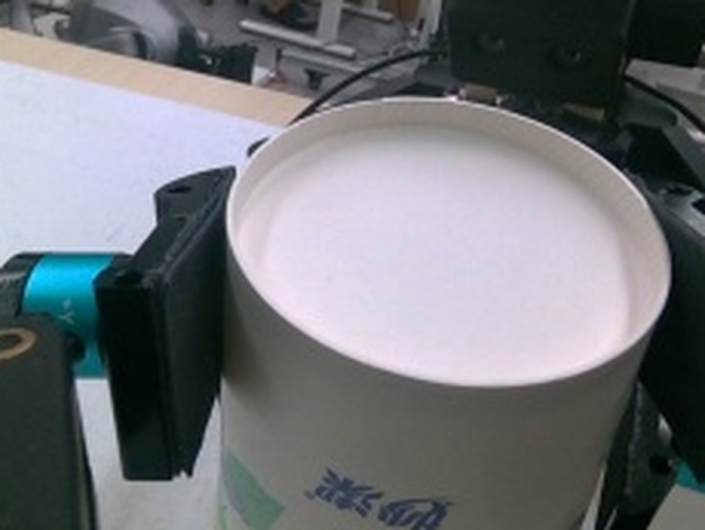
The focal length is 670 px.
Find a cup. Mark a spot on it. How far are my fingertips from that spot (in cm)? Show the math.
Where the fingertips would meet: at (418, 255), depth ≈ 11.4 cm
Cup: at (449, 265), depth ≈ 8.3 cm
Forward = object depth - fingertip depth = 8.3 - 11.4 = -3.1 cm
Right of the fingertips ≈ 0.1 cm
Down from the fingertips ≈ -0.1 cm
Distance = √(forward² + right² + down²) = √((-3.1)² + 0.1² + (-0.1)²) = 3.1 cm
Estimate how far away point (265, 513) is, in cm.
8.9
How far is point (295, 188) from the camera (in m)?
0.093
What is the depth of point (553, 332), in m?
0.076
